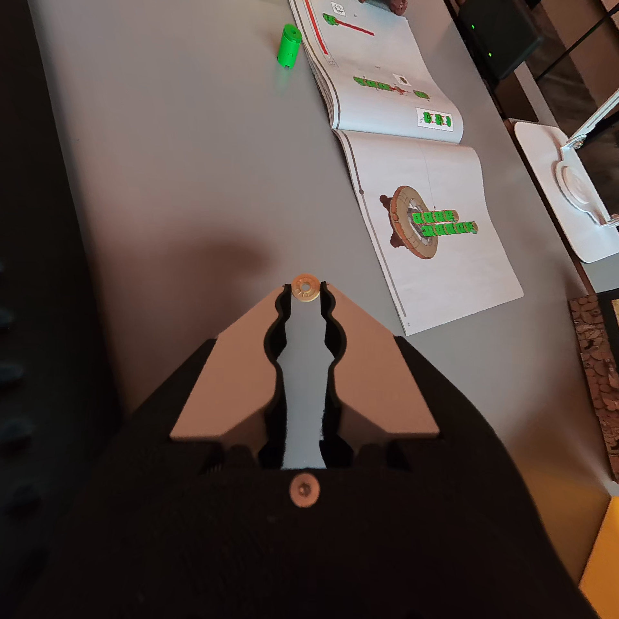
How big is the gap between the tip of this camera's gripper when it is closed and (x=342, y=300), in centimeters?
4.1

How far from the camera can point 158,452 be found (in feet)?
0.198

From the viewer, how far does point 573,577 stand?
205 millimetres

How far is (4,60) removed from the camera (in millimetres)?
128

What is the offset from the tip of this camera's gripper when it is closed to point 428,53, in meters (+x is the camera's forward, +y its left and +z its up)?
(0.186, -0.158, 0.322)

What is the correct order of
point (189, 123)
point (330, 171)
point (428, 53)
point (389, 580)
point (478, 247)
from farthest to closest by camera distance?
point (428, 53) → point (478, 247) → point (330, 171) → point (189, 123) → point (389, 580)

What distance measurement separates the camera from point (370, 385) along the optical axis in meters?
0.077

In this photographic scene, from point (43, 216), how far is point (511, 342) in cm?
35.2

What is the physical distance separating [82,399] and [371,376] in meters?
0.119

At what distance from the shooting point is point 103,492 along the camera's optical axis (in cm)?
5.3

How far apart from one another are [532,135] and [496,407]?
417 millimetres

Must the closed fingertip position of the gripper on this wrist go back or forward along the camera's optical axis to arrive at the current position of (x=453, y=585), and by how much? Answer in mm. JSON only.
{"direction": "back", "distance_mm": 114}

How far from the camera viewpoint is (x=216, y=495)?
49 mm

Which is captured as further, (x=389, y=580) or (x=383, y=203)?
(x=383, y=203)

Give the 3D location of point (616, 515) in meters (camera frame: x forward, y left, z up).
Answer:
(0.229, -0.270, -0.181)

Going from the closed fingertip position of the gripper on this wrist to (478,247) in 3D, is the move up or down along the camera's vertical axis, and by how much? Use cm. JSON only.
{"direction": "up", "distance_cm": 5.2}

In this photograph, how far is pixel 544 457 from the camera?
22.8 cm

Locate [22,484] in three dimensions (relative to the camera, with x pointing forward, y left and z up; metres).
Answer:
(0.094, 0.103, -0.063)

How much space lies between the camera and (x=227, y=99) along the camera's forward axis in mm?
199

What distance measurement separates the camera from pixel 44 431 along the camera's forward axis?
100 mm

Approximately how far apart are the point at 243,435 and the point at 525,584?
57mm

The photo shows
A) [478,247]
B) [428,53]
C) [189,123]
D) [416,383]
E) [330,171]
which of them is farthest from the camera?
[428,53]

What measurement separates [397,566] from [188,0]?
353 millimetres

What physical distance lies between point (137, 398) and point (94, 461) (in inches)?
1.18

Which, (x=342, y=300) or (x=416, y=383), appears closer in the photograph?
(x=416, y=383)

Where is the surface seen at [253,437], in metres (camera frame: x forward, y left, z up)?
(0.069, 0.015, -0.034)

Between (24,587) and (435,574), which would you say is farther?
(24,587)
